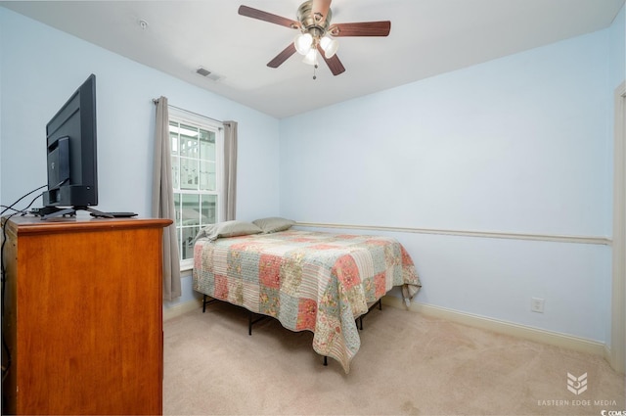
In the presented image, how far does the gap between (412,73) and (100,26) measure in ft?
8.87

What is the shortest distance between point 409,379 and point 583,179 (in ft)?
6.63

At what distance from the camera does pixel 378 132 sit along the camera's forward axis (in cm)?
296

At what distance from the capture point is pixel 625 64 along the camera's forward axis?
1.65m

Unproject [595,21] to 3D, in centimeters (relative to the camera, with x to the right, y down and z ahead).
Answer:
(204, -135, 181)

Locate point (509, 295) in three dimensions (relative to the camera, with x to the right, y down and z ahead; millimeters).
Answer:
(1739, 772, 2217)

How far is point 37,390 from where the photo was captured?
28.7 inches

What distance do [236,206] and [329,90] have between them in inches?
71.6

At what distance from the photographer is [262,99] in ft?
10.4

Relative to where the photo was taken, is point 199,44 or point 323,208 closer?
point 199,44

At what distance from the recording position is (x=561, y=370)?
170 centimetres

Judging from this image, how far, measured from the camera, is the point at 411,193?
2729 mm

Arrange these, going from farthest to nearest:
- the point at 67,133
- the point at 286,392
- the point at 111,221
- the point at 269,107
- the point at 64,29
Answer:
1. the point at 269,107
2. the point at 64,29
3. the point at 286,392
4. the point at 67,133
5. the point at 111,221

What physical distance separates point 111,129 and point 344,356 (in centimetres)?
263

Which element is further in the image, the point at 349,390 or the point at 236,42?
the point at 236,42

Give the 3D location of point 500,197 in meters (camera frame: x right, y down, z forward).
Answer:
(1.70, -0.10, 2.27)

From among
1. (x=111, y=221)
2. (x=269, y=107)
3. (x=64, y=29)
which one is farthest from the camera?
(x=269, y=107)

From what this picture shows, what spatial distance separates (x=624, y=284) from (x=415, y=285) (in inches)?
55.9

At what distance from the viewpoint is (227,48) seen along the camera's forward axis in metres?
2.15

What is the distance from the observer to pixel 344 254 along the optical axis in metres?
1.81

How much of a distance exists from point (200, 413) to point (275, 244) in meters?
1.30

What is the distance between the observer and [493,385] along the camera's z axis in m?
1.57

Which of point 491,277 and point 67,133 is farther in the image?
point 491,277
